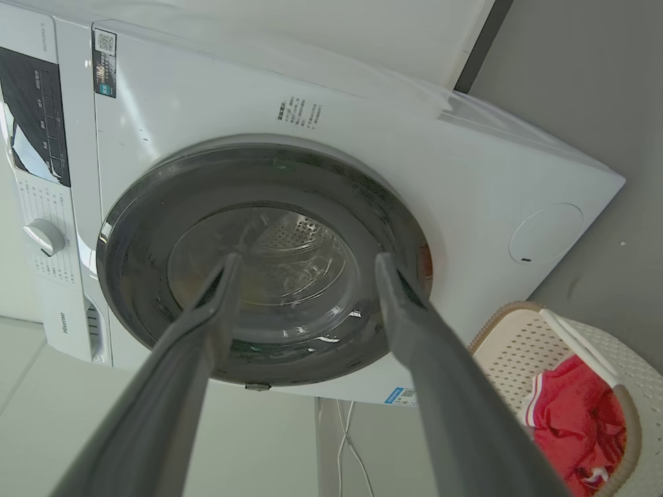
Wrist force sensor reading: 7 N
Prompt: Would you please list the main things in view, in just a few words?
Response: Washing machine, basket, red fabric, white cable, gripper fingers

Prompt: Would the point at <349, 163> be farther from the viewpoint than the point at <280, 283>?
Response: No.

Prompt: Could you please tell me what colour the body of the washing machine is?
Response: The body of the washing machine is white.

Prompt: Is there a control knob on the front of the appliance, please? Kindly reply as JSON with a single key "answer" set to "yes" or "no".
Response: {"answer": "yes"}

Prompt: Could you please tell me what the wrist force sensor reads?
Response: 7 N

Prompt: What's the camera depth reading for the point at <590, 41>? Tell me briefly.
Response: Roughly 629 millimeters.

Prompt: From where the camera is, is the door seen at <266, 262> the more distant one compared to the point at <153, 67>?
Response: Yes.

